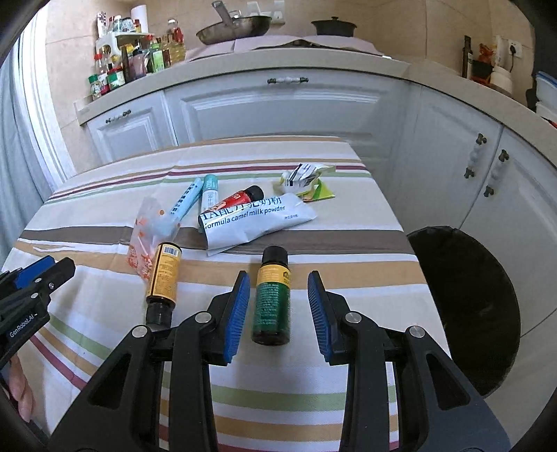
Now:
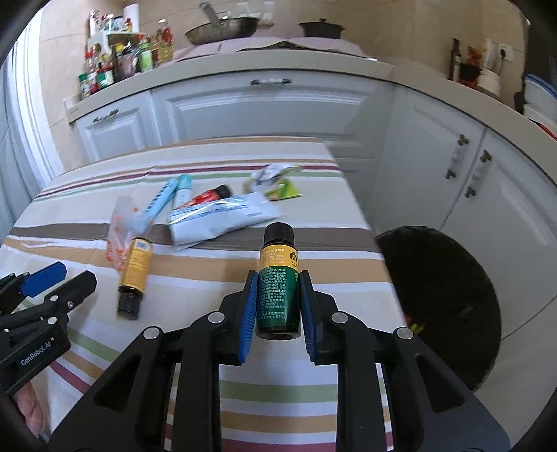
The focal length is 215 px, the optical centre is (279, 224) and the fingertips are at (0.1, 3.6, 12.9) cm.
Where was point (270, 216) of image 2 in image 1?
[307, 218]
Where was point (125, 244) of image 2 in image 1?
[151, 250]
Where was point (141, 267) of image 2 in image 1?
[170, 275]
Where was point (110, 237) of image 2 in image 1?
[134, 242]
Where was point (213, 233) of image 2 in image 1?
[249, 236]
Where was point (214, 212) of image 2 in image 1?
[250, 215]
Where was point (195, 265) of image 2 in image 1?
[229, 271]
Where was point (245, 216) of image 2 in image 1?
[282, 218]
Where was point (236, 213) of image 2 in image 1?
[272, 215]
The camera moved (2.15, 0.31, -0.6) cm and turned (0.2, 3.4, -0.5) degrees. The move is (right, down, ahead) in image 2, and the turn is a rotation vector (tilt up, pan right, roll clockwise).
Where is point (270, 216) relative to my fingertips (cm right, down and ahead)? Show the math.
In image 1: (307, 218)
Lens distortion: small
With the camera's turn undone = (307, 218) rotated by (-0.2, -3.4, 0.5) degrees = (294, 219)
Parallax in x = 294 − 270 = 24 px
Pixels from centre = 294 − 279 = 15 px
Depth = (focal length × move right − pixels from centre × move ahead) / parallax = (215 × 2.15 − 15 × (-0.6)) / 24 = (462.25 − (-9)) / 24 = 471.25 / 24 = 19.6 cm
Right of the camera = (x − centre x) × depth / focal length = (270 − 279) × 19.6 / 215 = -0.8 cm
Down from the camera = (y − centre y) × depth / focal length = (216 − 224) × 19.6 / 215 = -0.7 cm
From the fingertips = (right, down, depth) − fingertips = (-0.8, -0.7, 19.6) − (0.1, 3.6, 12.9) = (-0.9, -4.3, 6.7) cm
Between the fingers? no
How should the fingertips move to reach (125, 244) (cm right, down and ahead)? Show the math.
In image 1: (151, 250)
Lens distortion: too large to triangulate
Depth by eye ≈ 15.9 cm
Right of the camera ≈ -14.1 cm
Down from the camera ≈ 1.9 cm
From the fingertips = (right, down, depth) − fingertips = (-14.1, 1.9, 15.9) − (0.1, 3.6, 12.9) = (-14.2, -1.7, 3.0) cm
Between the fingers? no
